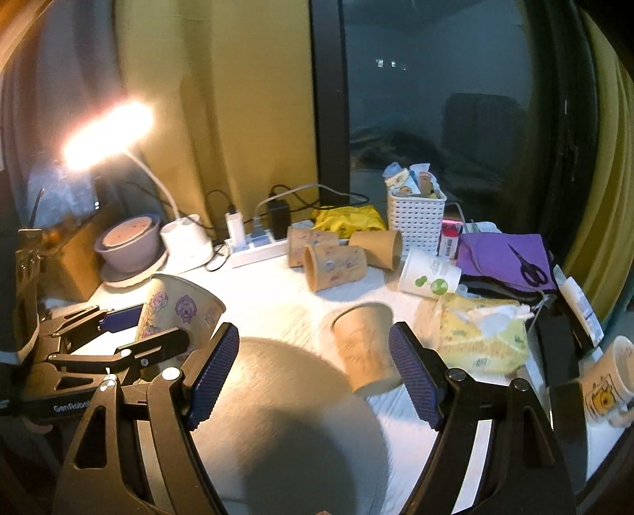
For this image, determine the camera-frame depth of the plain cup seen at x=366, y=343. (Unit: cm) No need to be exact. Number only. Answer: 22
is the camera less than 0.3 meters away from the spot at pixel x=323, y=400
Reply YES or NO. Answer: YES.
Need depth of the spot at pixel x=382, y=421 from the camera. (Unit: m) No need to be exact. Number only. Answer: 0.20
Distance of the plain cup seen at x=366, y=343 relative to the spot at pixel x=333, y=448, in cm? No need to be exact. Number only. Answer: 11
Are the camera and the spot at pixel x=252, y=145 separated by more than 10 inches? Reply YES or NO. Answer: YES.
